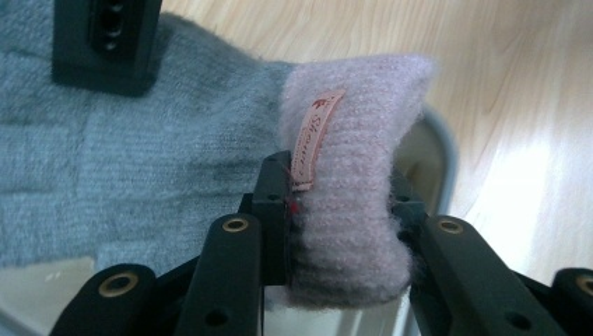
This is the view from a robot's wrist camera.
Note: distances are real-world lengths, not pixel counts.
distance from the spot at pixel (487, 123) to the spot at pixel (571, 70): 0.08 metres
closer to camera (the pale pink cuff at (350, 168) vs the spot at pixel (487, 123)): The pale pink cuff at (350, 168)
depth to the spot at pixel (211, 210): 0.12 metres
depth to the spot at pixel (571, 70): 0.24 metres
